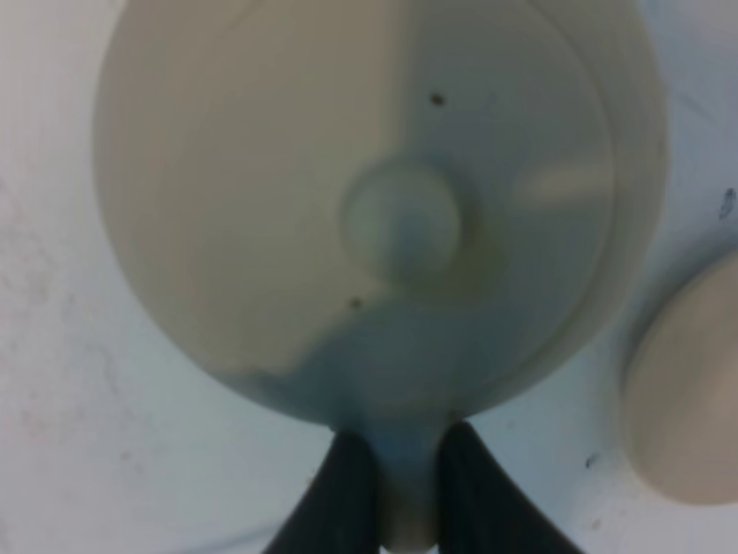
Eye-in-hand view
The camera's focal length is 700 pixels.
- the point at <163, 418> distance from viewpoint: 210 millimetres.
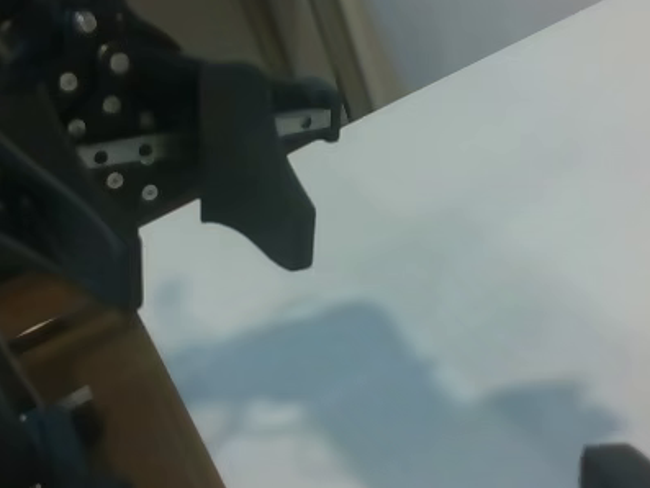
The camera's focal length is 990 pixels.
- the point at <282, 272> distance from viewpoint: 686 millimetres.
